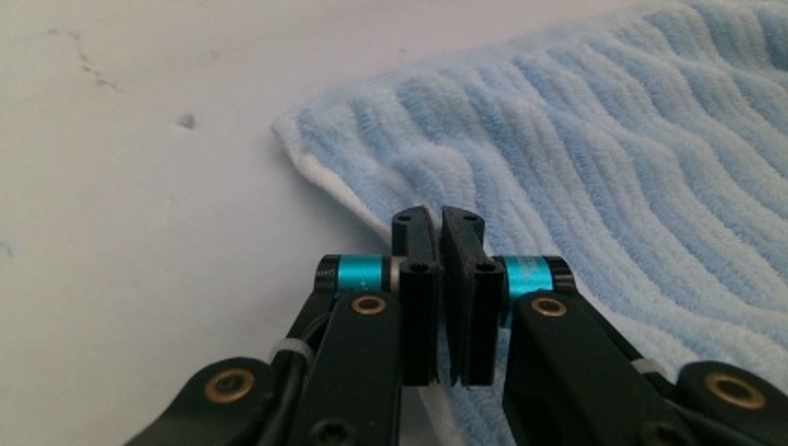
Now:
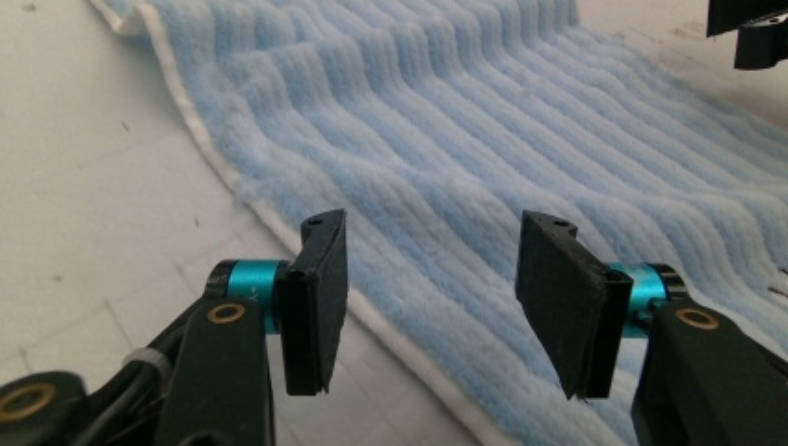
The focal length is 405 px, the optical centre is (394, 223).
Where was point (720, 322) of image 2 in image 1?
on the gripper
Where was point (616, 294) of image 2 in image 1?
on the gripper
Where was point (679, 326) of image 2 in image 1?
on the gripper
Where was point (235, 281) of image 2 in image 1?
on the gripper
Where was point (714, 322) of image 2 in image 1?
on the gripper
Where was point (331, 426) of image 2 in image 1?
out of view
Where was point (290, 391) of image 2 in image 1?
on the gripper
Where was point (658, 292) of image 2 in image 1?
on the gripper
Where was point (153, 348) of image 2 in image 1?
on the gripper
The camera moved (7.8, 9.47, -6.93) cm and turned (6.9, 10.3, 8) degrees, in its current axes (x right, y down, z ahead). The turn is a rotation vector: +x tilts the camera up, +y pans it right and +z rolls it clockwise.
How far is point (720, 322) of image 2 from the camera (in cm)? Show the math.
Match in image 1: it moves with the camera, so can't triangulate
Estimated depth ≈ 6.3 cm
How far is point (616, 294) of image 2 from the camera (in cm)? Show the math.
Match in image 1: it moves with the camera, so can't triangulate
Estimated depth ≈ 6.7 cm
